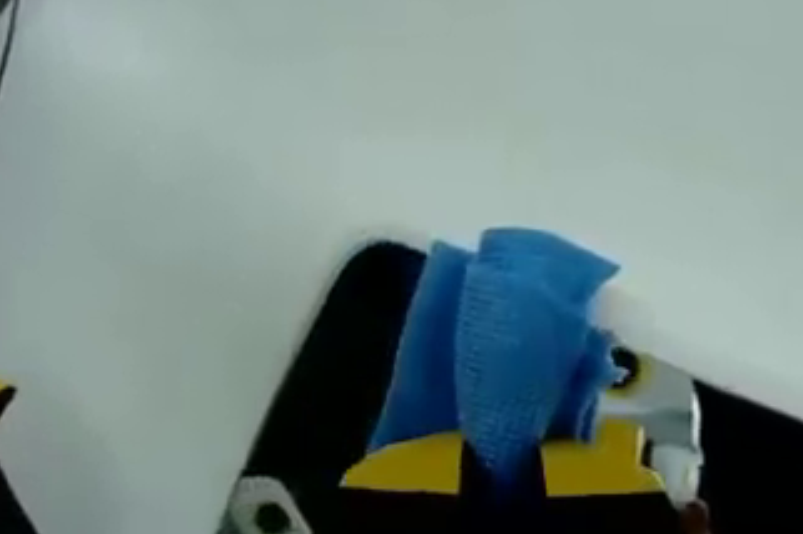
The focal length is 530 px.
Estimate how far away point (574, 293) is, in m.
0.11
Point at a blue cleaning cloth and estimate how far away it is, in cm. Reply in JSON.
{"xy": [504, 363], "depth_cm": 10.2}
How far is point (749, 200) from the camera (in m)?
0.14
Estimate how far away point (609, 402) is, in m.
0.12
